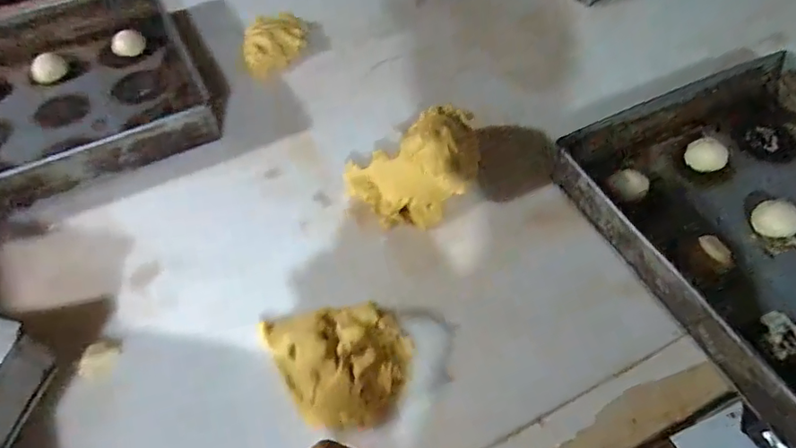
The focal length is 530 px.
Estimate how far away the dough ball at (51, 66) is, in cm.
90.4
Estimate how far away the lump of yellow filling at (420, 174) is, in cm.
69.1
